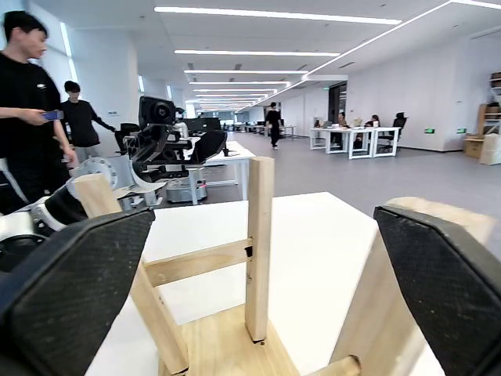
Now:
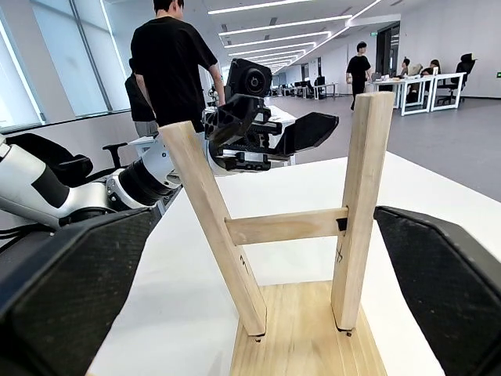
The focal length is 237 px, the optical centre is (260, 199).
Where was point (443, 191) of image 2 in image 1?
[364, 228]
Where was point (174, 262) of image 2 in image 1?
hidden
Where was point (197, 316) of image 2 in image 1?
[125, 347]
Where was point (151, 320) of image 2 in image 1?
hidden
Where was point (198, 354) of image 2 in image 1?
out of view
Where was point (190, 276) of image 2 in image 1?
[123, 308]
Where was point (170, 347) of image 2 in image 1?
out of view
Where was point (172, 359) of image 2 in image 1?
out of view
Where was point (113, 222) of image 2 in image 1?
on the gripper
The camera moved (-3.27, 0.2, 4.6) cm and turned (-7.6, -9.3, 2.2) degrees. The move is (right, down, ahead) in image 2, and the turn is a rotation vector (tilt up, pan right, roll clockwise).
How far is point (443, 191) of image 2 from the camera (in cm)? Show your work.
Same point in image 1: (364, 228)
Lens distortion: small
With the camera's turn undone = (364, 228) rotated by (7.6, 9.3, -2.2) degrees = (414, 192)
Parallax in x = 414 − 443 = -29 px
Pixels from centre = 414 − 260 = 154 px
Depth = (focal length × move right − pixels from centre × move ahead) / parallax = (237 × (-3.27) − 154 × 4.6) / (-29) = (-774.99 − 708.4) / (-29) = -1483.39 / (-29) = 51.2 cm
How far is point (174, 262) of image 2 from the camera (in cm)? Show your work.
Same point in image 1: hidden, so can't triangulate
Depth ≈ 40.6 cm
